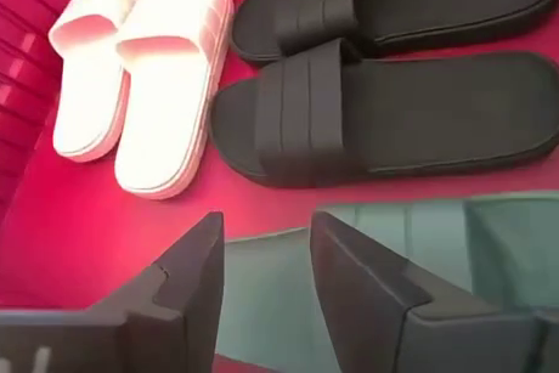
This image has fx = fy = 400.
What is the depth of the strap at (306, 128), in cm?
28.4
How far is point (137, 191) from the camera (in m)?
0.336
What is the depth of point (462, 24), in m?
0.260
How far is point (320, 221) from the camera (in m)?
0.100
